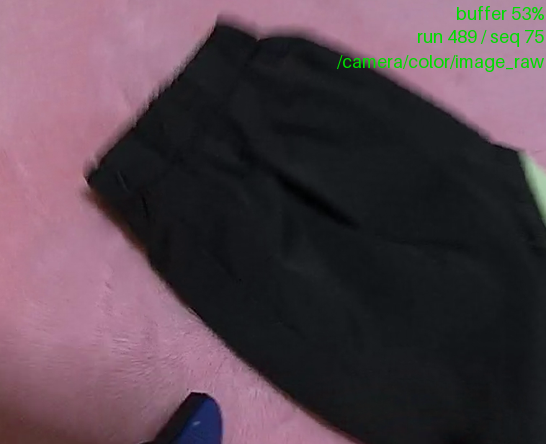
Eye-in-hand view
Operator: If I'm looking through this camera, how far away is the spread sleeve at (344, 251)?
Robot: 16.5 centimetres
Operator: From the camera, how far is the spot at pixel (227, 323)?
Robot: 14.9 centimetres
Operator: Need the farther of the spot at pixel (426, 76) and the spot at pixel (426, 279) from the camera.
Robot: The spot at pixel (426, 76)
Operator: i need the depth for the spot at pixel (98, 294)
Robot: 14.5 centimetres
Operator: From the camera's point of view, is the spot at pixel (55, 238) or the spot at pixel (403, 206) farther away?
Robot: The spot at pixel (403, 206)
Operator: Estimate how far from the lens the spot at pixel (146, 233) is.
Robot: 15.8 centimetres
